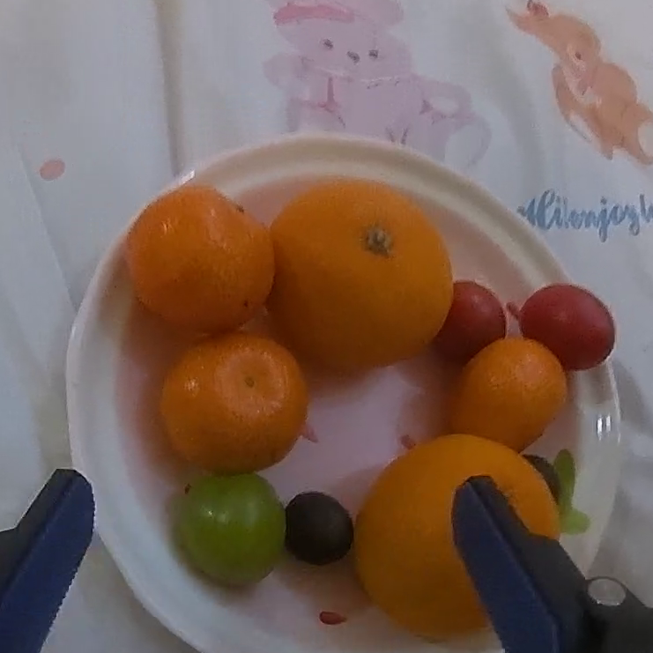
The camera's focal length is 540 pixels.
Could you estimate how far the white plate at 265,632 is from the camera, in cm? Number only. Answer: 13.9
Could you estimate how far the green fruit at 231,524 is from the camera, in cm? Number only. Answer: 14.1
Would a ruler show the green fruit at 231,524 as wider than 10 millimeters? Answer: Yes.
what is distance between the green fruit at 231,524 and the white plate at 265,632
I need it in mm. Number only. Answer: 35
